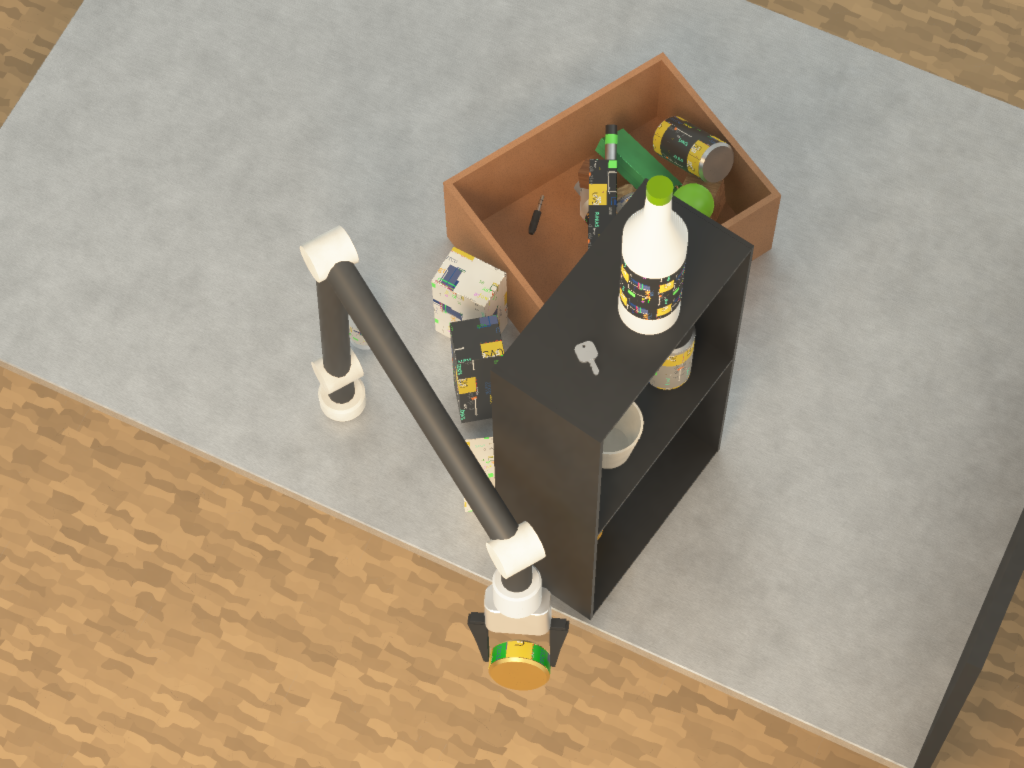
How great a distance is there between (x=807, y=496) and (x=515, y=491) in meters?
0.54

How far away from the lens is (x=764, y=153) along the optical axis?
12.698ft

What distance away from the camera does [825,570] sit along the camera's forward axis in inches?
140.93

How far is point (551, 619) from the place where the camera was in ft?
10.86

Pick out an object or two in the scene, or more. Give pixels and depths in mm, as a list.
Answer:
- box [468,291]: 3586 mm
- bottle [653,262]: 2855 mm

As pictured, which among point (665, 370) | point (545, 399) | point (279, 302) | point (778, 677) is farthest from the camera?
point (279, 302)

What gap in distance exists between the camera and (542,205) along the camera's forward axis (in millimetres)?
3832

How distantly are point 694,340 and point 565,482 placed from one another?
0.27 m

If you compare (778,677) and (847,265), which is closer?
(778,677)

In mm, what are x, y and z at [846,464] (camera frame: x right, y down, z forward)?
(494, 119, 3649)

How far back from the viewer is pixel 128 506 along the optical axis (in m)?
4.29

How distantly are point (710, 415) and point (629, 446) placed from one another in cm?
37.0

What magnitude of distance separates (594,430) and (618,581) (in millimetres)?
642

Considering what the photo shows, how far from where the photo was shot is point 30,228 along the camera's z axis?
3.83 m

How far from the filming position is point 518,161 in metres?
3.73

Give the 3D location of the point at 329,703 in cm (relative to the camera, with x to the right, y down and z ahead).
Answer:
(-30.6, 53.6, 414.3)

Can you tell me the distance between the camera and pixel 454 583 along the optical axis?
422.9 cm

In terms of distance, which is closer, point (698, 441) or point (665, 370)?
point (665, 370)
